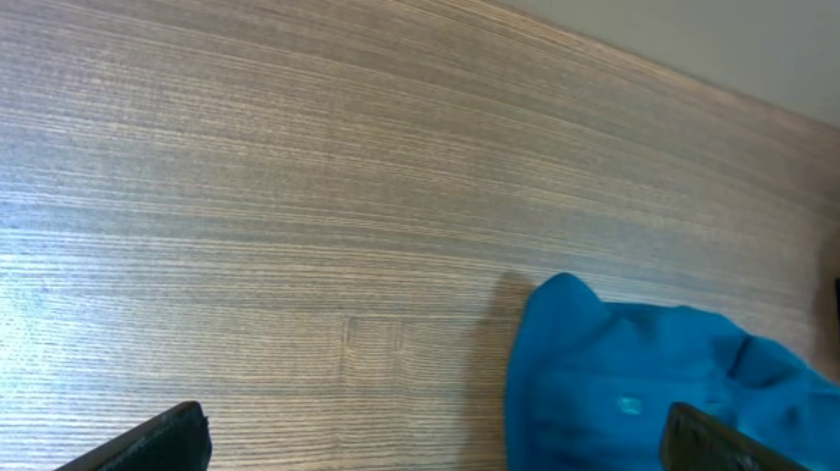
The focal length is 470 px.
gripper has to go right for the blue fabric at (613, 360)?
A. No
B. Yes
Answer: B.
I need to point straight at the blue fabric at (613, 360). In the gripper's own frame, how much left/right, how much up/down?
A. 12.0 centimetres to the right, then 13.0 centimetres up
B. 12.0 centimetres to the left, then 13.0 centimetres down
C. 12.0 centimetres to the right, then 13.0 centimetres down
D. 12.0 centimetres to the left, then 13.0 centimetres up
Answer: C.
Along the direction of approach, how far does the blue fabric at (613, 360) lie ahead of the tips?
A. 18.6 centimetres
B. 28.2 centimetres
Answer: A.
